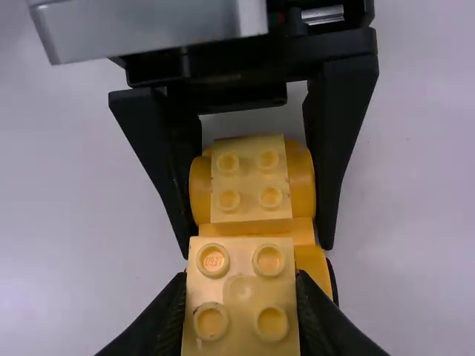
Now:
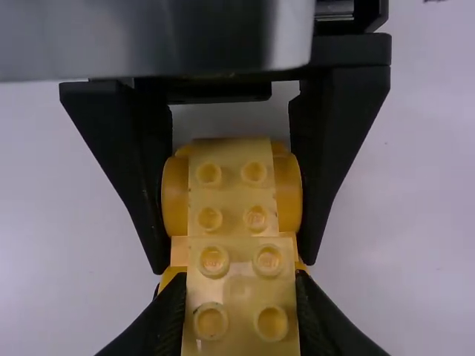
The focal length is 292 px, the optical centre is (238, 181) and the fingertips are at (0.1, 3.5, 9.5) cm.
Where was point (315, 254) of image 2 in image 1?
[331, 239]
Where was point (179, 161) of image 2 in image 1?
[205, 158]
